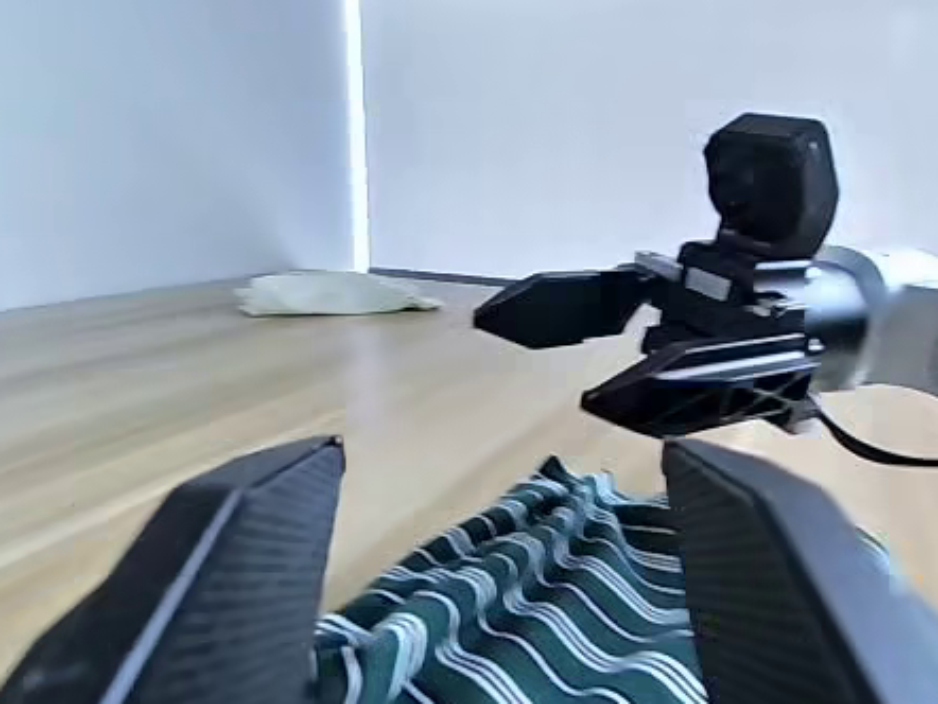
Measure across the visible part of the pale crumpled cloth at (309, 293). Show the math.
Physical span: about 20.8 cm
Edges: (236, 296), (416, 290)
Apparent span = sqrt((416 - 236)^2 + (296 - 290)^2) = 180 px
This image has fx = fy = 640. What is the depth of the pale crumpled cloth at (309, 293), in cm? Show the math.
Distance from the camera = focal length * physical span / apparent span = 640 * 20.8 / 180 = 74.0 cm
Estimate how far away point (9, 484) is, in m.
0.338
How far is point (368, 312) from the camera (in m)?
0.749
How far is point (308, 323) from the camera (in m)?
0.697
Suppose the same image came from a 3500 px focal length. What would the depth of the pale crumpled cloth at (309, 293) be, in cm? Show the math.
Distance from the camera = focal length * physical span / apparent span = 3500 * 20.8 / 180 = 404.4 cm
